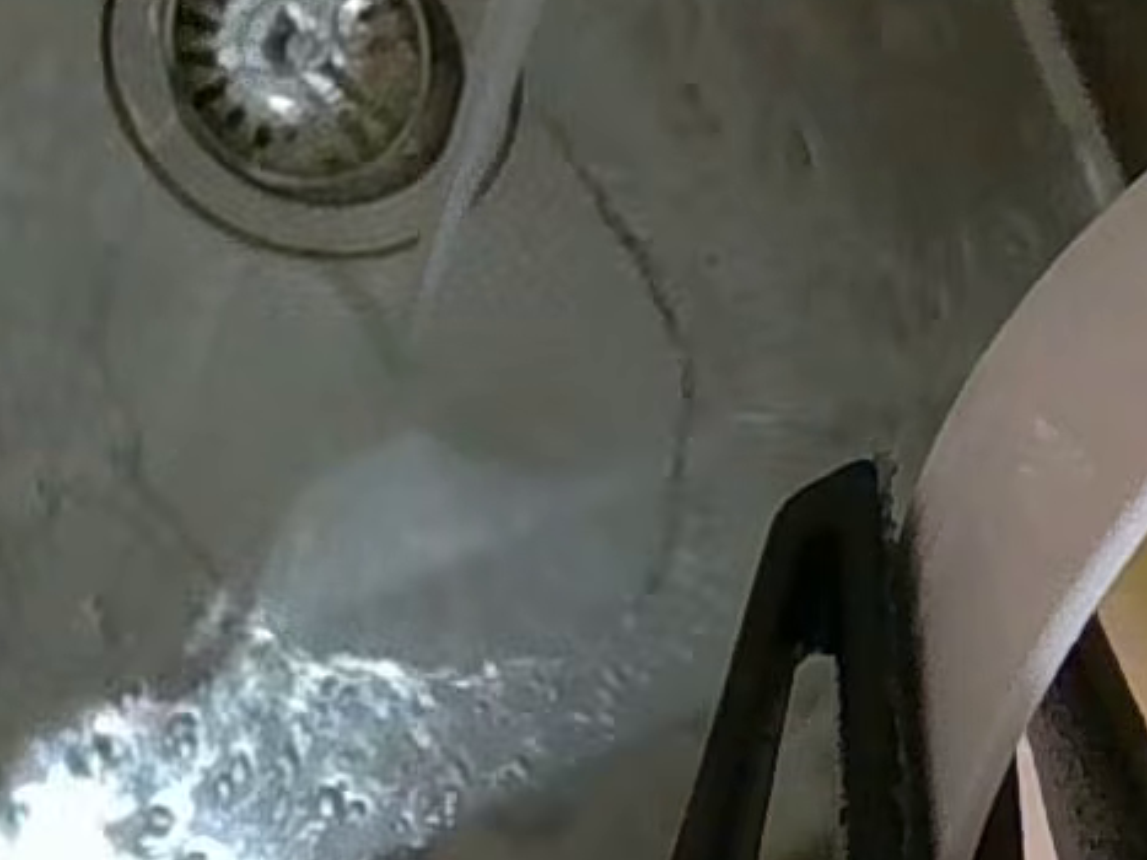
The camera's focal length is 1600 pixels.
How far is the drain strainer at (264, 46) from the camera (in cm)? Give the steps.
Physical size ~ 9.9 cm
Edges: (106, 16), (458, 83)
Size in the image = sqrt((458 - 106)**2 + (83 - 16)**2) = 358 px
Depth = focal length * physical size / size in the image = 1600 * 9.9 / 358 = 44.2 cm
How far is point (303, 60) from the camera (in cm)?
46.5
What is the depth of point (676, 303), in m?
0.492
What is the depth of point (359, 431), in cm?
45.8
